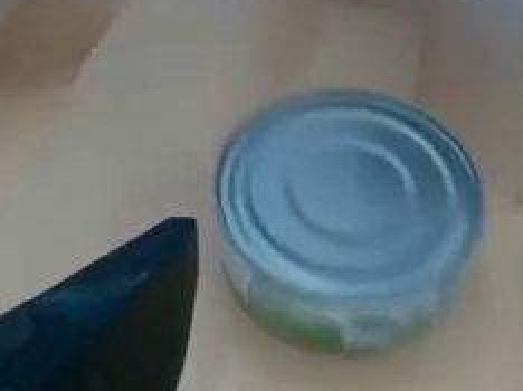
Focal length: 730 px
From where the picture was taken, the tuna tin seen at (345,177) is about 22.8 cm away.
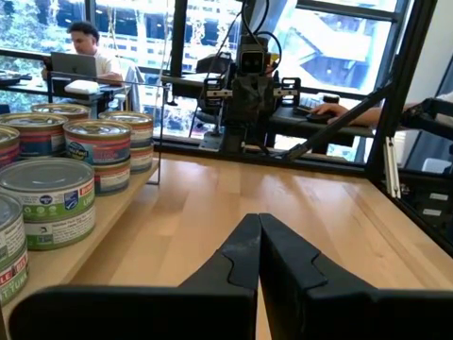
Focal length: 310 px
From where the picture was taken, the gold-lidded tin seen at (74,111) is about 45.6 cm away.
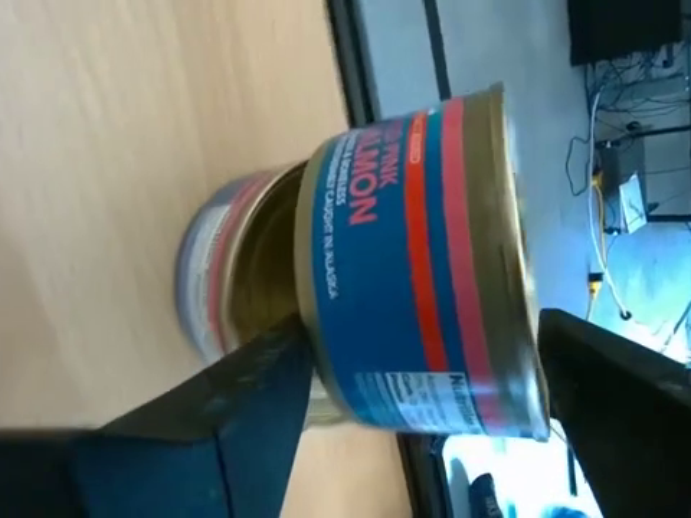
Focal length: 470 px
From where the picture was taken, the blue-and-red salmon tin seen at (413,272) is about 8.9 cm away.
